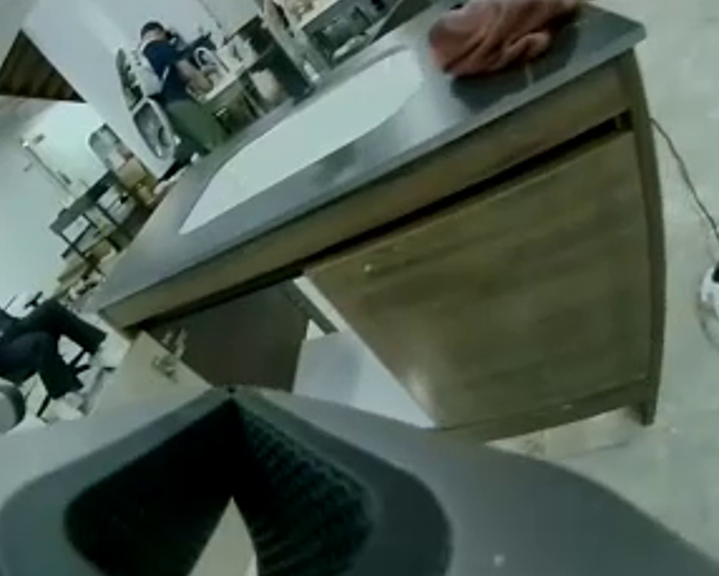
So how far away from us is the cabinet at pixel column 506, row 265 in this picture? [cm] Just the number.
43.6
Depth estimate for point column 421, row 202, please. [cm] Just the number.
37.5
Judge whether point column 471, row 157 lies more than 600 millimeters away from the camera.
Nope.
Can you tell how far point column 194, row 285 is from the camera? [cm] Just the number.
48.8
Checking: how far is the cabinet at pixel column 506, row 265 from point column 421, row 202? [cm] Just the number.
13.3
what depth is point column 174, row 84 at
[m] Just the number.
2.111
